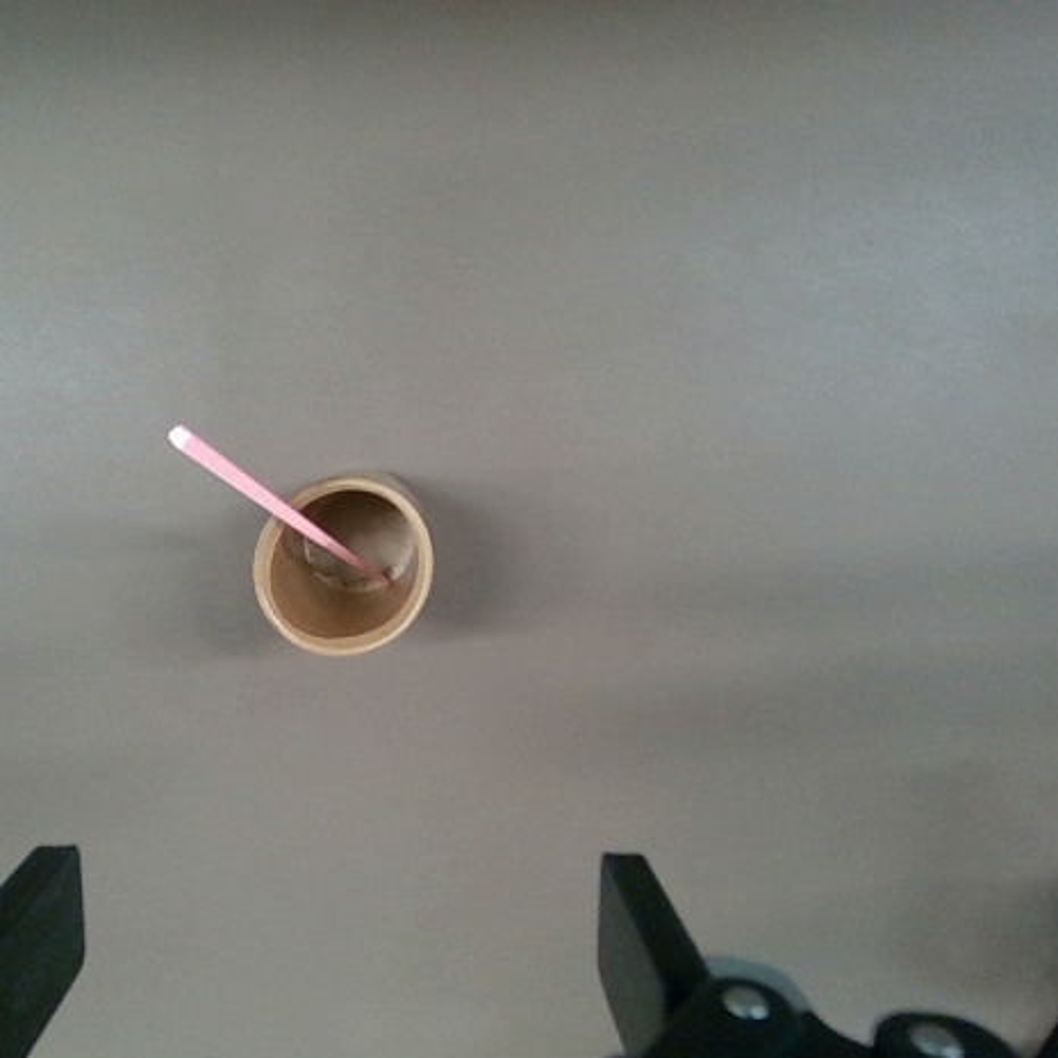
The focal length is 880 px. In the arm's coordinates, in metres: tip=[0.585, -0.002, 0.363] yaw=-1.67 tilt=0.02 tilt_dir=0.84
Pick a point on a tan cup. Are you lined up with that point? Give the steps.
Tan cup: pixel (337, 613)
Going straight down, the gripper lands at: (388, 626)
Offset right in the picture ≈ -0.029 m
Offset up in the picture ≈ -0.003 m
Picture right, in the arm's axes = (cos(yaw), sin(yaw)) = (cos(-1.67), sin(-1.67)) = (-0.099, -0.995)
Picture up, in the arm's axes = (-sin(yaw), cos(yaw)) = (0.995, -0.099)
Move = offset right * picture right + offset up * picture up = -0.029 * (-0.099, -0.995) + (-0.003) * (0.995, -0.099) = (0.000, 0.029) m
Target = tip + move = (0.585, -0.002) + (0.000, 0.029) = (0.585, 0.027) m
Distance to move = sqrt(0.000^2 + 0.029^2) = 0.029 m
Lined up (within 0.02 m)? 0.029 >= 0.02, so no
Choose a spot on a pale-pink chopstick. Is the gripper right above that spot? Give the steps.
Pale-pink chopstick: pixel (292, 513)
Going straight down, the gripper lands at: (388, 626)
Offset right in the picture ≈ -0.041 m
Offset up in the picture ≈ 0.053 m
Picture right, in the arm's axes = (cos(yaw), sin(yaw)) = (cos(-1.67), sin(-1.67)) = (-0.099, -0.995)
Picture up, in the arm's axes = (-sin(yaw), cos(yaw)) = (0.995, -0.099)
Move = offset right * picture right + offset up * picture up = -0.041 * (-0.099, -0.995) + 0.053 * (0.995, -0.099) = (0.057, 0.036) m
Target = tip + move = (0.585, -0.002) + (0.057, 0.036) = (0.642, 0.034) m
Distance to move = sqrt(0.057^2 + 0.036^2) = 0.067 m
Lined up (within 0.02 m)? 0.067 >= 0.02, so no
